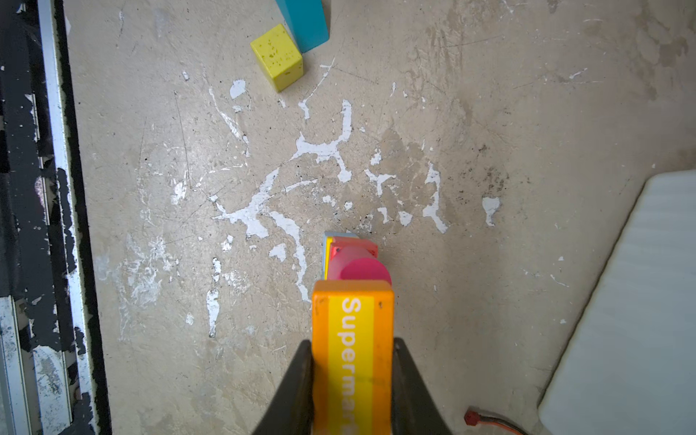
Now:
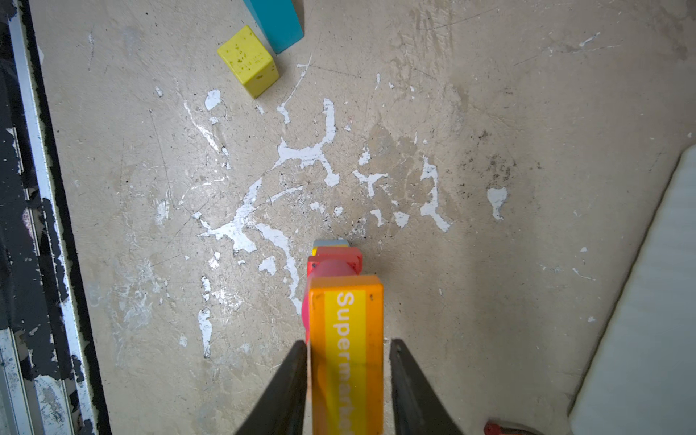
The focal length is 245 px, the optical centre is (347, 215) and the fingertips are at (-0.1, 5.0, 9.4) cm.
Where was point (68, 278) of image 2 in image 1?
[77, 250]
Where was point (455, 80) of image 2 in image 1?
[461, 96]
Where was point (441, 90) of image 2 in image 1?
[449, 103]
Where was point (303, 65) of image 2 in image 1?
[326, 66]
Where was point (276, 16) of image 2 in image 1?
[305, 17]
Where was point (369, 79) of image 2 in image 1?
[385, 87]
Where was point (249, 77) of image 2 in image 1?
[279, 72]
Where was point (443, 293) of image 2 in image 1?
[437, 289]
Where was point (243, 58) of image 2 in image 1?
[275, 53]
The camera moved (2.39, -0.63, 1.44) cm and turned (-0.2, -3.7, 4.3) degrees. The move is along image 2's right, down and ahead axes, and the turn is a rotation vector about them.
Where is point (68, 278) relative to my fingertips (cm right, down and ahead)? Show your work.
Match in image 1: (77, 250)
Lens distortion: small
Corrected for the turn = (77, 250) rotated by (0.2, 3.7, -4.3) degrees = (113, 265)
Parallax in x = 113 − 68 = 45 px
Pixels from centre = 113 − 347 = -234 px
Depth = (focal length × move right − pixels from centre × move ahead) ÷ parallax = (245 × 2.39 − (-234) × 1.44) ÷ 45 = (585.55 − (-336.96)) ÷ 45 = 922.51 ÷ 45 = 20.5 cm
Right of the camera ≈ -23.5 cm
Down from the camera ≈ 5.0 cm
Offset = (right, down, depth) − fingertips = (-23.5, 5.0, 20.5) − (-0.1, 5.0, 9.4) = (-23.4, 0.0, 11.1) cm
Would the fingertips close on that exact spot? no
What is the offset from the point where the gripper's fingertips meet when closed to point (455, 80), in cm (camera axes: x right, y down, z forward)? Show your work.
Match in image 1: (461, 96)
Lens distortion: small, but non-square pixels can throw off triangulation
Depth ≈ 22.9 cm
Right of the camera ≈ 10.1 cm
Down from the camera ≈ -11.9 cm
Offset = (right, down, depth) − fingertips = (10.1, -11.9, 22.9) − (-0.1, 5.0, 9.4) = (10.2, -16.9, 13.5) cm
Would the fingertips close on that exact spot? no
